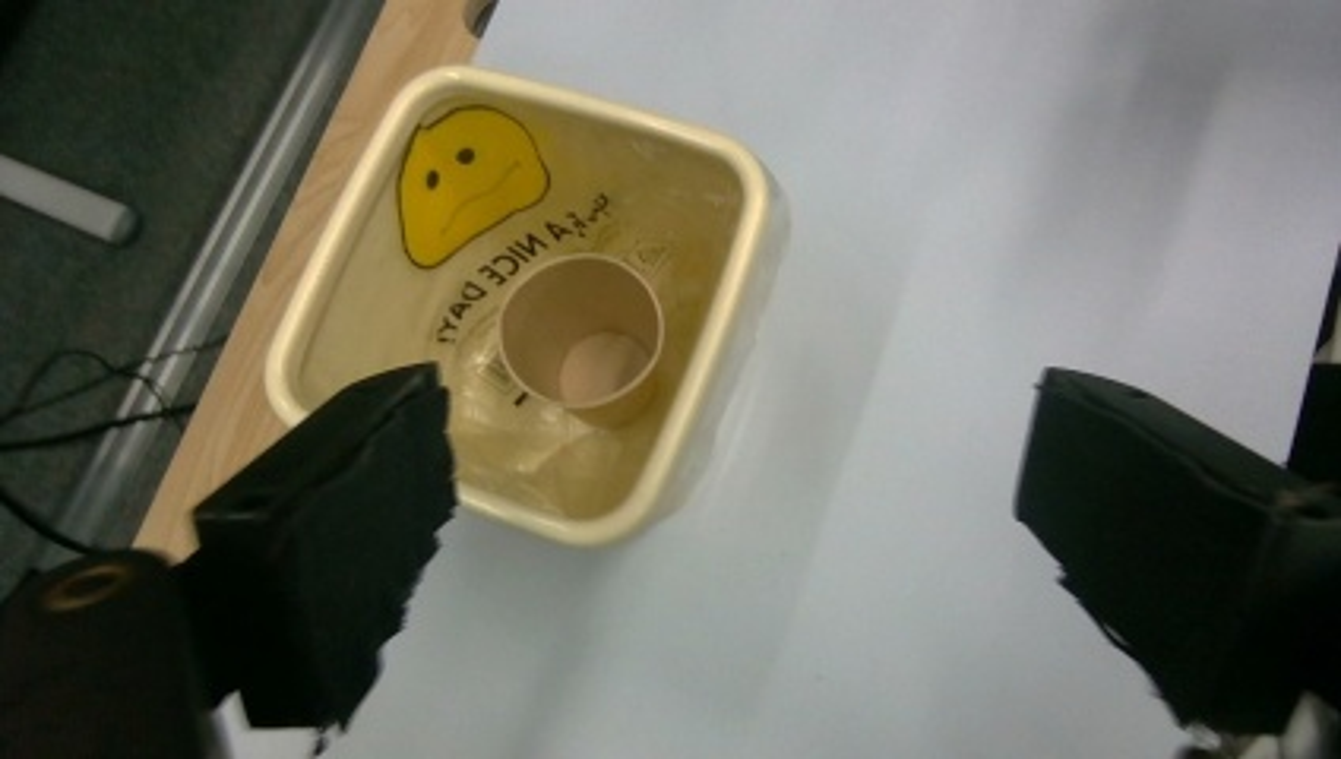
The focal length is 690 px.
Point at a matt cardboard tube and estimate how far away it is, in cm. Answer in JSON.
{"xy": [577, 336], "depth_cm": 38.3}
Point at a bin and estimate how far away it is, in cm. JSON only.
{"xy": [719, 317], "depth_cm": 23.9}
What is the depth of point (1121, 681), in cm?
32.5
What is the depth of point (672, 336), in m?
0.368
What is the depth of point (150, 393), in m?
1.327
